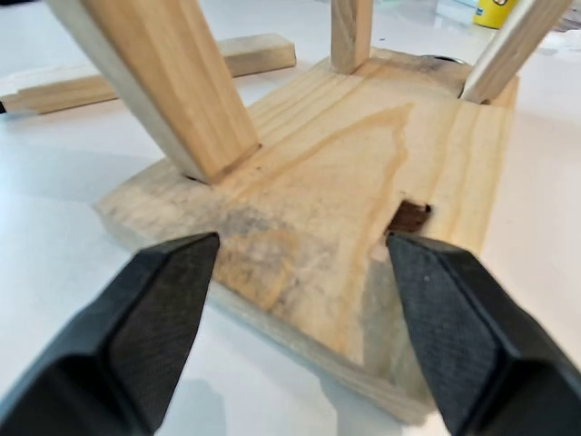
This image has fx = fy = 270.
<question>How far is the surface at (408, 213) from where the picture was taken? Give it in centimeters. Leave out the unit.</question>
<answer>11.3</answer>
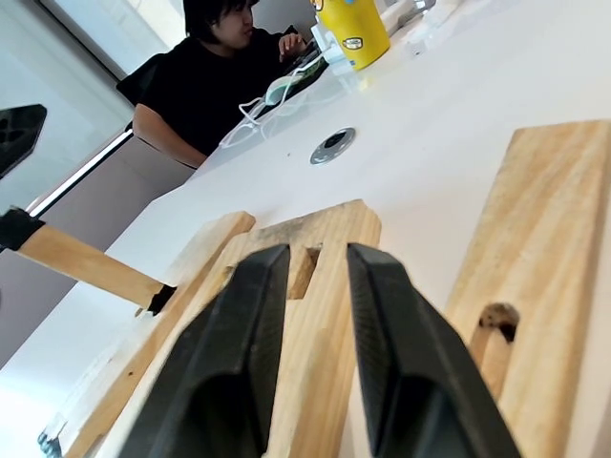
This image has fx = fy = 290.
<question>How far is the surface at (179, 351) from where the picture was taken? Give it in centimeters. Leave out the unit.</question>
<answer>6.1</answer>
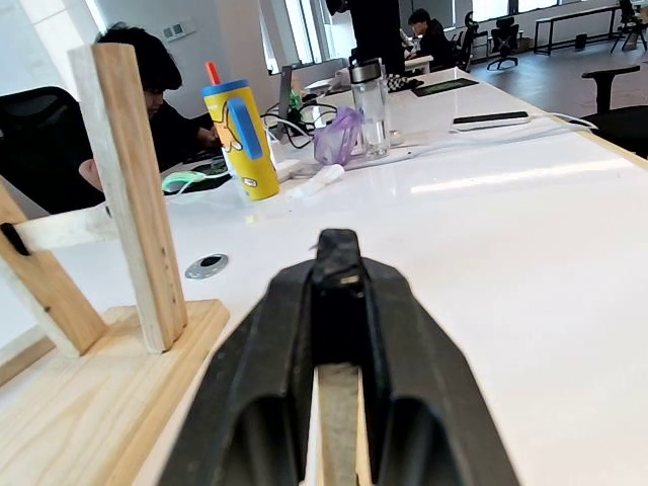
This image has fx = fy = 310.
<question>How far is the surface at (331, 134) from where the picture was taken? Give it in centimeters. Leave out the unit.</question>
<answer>64.3</answer>
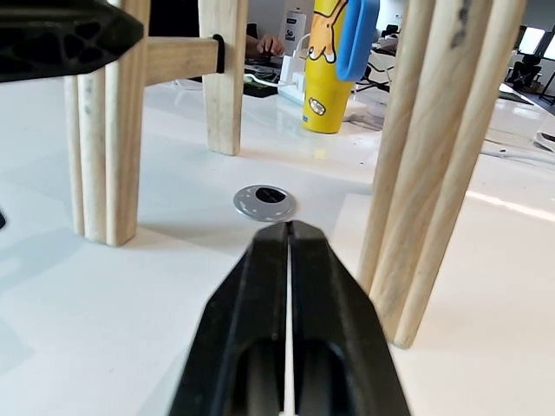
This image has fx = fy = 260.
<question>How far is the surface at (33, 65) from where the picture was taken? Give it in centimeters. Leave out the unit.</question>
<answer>9.1</answer>
